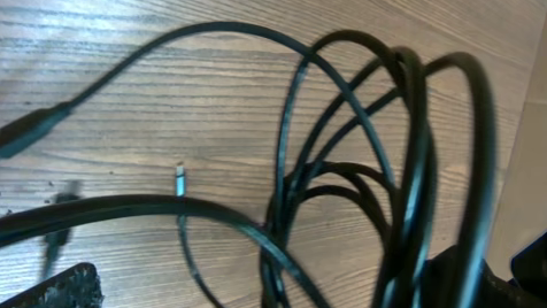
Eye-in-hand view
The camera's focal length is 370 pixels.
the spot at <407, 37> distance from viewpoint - 505 mm
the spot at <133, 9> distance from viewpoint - 305 mm
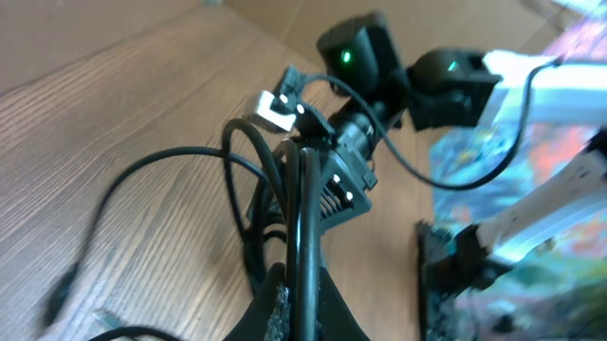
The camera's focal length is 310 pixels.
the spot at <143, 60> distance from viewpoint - 609 mm
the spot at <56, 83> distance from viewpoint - 483 mm
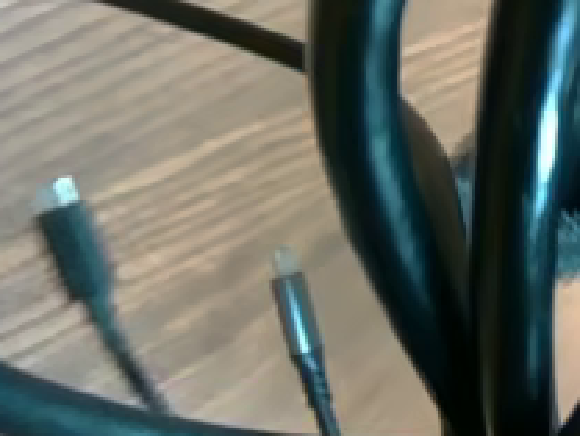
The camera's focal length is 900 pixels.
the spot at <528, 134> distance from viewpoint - 75 mm
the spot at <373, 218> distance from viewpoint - 79 mm
